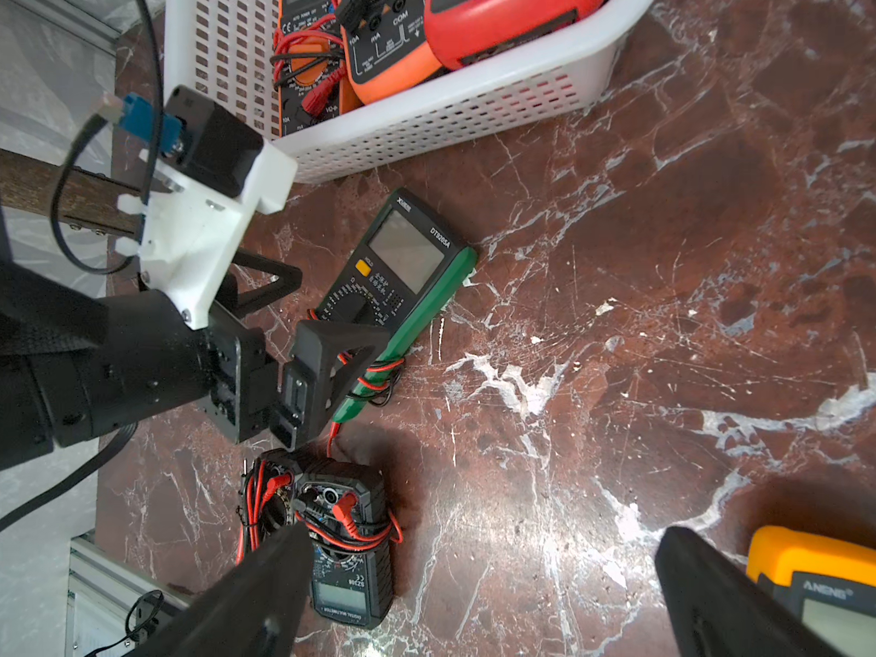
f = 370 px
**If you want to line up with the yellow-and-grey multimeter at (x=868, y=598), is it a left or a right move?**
right

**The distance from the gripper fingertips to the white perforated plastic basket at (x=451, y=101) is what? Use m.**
approx. 0.178 m

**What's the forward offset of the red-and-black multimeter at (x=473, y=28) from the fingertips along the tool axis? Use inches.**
approx. 5.8 in

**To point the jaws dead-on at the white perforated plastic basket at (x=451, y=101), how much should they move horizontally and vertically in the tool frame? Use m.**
left by 0.016 m; up by 0.101 m

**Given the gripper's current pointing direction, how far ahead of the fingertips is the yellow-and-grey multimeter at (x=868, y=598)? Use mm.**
approx. 36 mm

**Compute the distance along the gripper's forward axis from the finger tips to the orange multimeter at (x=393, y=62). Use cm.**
approx. 20.2 cm

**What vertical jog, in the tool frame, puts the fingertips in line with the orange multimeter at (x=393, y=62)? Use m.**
up by 0.123 m

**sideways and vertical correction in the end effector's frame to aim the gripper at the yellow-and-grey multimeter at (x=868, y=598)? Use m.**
right by 0.171 m; down by 0.084 m

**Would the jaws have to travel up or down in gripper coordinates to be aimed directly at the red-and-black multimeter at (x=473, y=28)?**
up

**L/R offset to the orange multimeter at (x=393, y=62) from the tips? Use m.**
left by 0.055 m

